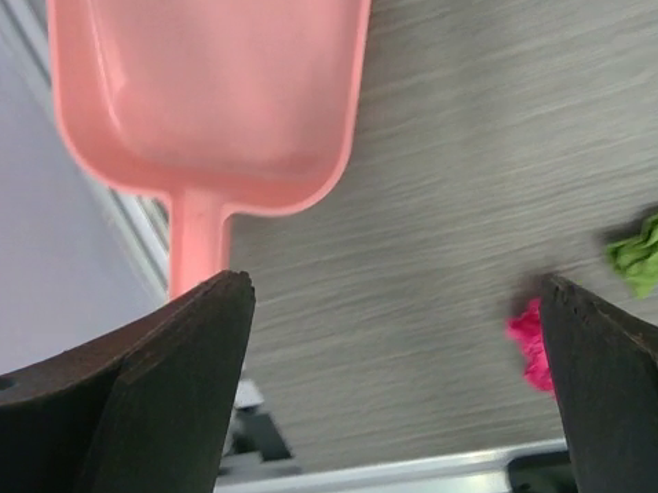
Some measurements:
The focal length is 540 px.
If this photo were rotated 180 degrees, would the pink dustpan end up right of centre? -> yes
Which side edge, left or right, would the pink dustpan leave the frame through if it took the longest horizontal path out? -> right
